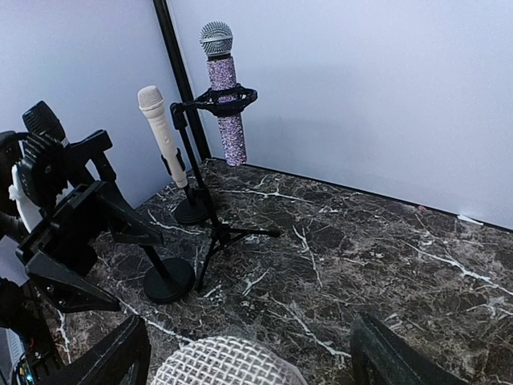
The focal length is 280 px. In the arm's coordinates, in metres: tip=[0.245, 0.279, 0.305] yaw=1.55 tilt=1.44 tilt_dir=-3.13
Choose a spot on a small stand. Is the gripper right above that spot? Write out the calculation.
Small stand: pixel (221, 232)
Spot straight below the gripper: below the picture
Offset right in the picture ≈ -0.102 m
Offset up in the picture ≈ 0.345 m
Picture right, in the arm's axes = (cos(yaw), sin(yaw)) = (cos(1.55), sin(1.55)) = (0.021, 1.000)
Picture up, in the arm's axes = (-sin(yaw), cos(yaw)) = (-1.000, 0.021)
Move = offset right × picture right + offset up × picture up = -0.102 × (0.021, 1.000) + 0.345 × (-1.000, 0.021) = (-0.347, -0.095) m
Goal = tip + move = (0.245, 0.279) + (-0.347, -0.095) = (-0.102, 0.184) m
Length of the move = √((-0.347)² + (-0.095)²) = 0.360 m
Lined up (within 0.02 m)? 0.360 ≥ 0.02, so no
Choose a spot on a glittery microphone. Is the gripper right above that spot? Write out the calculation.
Glittery microphone: pixel (216, 38)
Spot straight below the gripper: below the picture
Offset right in the picture ≈ -0.032 m
Offset up in the picture ≈ 0.361 m
Picture right, in the arm's axes = (cos(yaw), sin(yaw)) = (cos(1.55), sin(1.55)) = (0.021, 1.000)
Picture up, in the arm's axes = (-sin(yaw), cos(yaw)) = (-1.000, 0.021)
Move = offset right × picture right + offset up × picture up = -0.032 × (0.021, 1.000) + 0.361 × (-1.000, 0.021) = (-0.362, -0.024) m
Goal = tip + move = (0.245, 0.279) + (-0.362, -0.024) = (-0.117, 0.255) m
Length of the move = √((-0.362)² + (-0.024)²) = 0.363 m
Lined up (within 0.02 m)? 0.363 ≥ 0.02, so no
